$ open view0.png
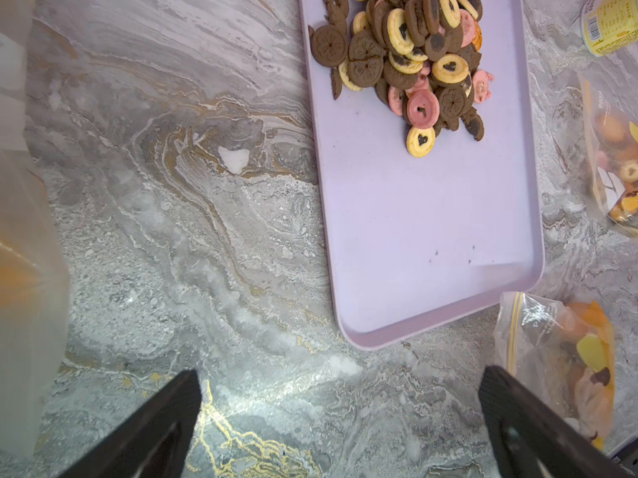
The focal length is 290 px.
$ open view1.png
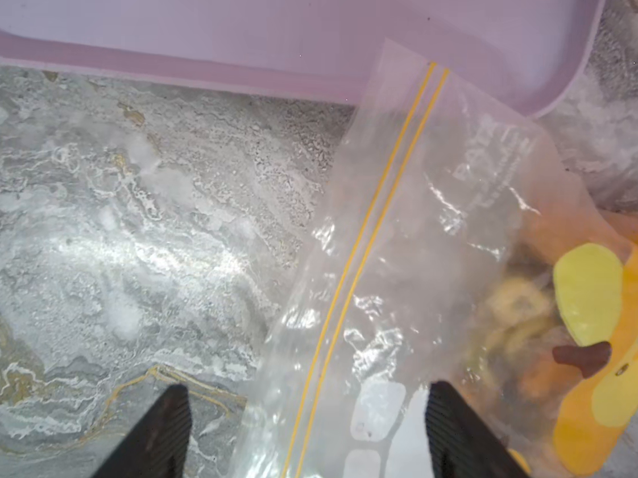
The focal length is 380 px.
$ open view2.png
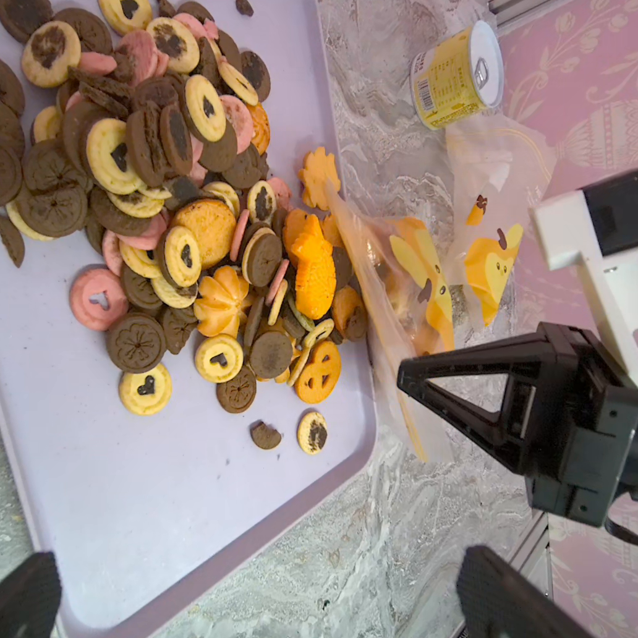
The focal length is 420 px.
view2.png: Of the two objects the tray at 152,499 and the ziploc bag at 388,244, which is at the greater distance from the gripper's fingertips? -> the ziploc bag
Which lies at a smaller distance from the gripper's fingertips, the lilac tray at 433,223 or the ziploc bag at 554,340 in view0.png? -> the lilac tray
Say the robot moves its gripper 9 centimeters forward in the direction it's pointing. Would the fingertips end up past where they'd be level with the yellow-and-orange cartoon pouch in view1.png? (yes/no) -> yes
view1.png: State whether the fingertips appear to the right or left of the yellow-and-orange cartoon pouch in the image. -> left
